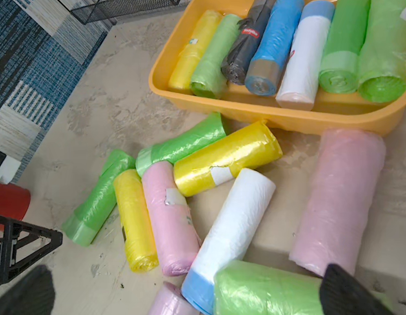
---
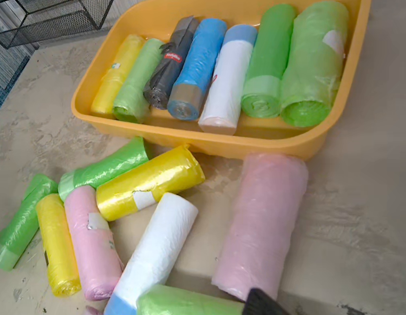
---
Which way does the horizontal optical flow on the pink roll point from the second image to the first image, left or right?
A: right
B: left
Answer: A
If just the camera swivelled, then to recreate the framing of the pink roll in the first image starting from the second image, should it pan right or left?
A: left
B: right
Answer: A
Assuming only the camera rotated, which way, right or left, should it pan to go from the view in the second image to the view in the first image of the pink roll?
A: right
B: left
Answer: B
